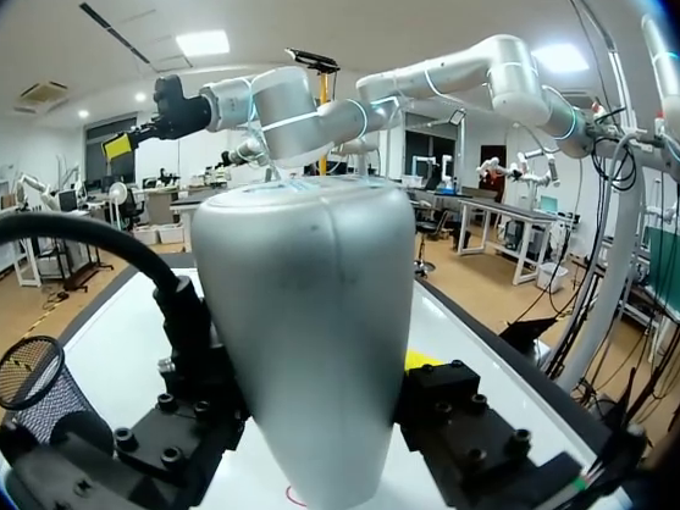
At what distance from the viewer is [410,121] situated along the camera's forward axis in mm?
4992

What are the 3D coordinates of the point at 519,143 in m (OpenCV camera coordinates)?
(3.938, -2.389, 4.231)

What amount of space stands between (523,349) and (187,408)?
1231mm

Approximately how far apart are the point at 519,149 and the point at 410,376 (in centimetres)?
616.0

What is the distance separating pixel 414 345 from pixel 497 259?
3.576 meters

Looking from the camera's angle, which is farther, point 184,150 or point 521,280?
point 184,150

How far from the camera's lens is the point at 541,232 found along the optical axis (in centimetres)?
256.2

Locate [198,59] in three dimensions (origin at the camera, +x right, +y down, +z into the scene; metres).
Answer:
(-1.844, -2.633, 2.313)

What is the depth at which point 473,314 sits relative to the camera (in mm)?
1819

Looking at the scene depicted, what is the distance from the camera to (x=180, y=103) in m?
0.293

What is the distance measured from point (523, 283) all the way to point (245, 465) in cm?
310.4

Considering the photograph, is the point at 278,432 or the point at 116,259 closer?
the point at 278,432

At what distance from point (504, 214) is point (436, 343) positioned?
2.766m

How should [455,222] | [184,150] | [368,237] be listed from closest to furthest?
[368,237] → [455,222] → [184,150]

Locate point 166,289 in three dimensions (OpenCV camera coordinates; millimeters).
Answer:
(-49, 10, 62)

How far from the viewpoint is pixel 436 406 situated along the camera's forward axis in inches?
2.57

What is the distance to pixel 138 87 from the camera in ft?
8.123

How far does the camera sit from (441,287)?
228.8 cm

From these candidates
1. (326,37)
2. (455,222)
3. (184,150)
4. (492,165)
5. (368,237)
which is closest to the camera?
(368,237)

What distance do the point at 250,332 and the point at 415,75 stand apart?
67.6 cm

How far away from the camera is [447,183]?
4192mm

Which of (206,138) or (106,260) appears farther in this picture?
(206,138)

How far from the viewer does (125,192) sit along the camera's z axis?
2.759 meters
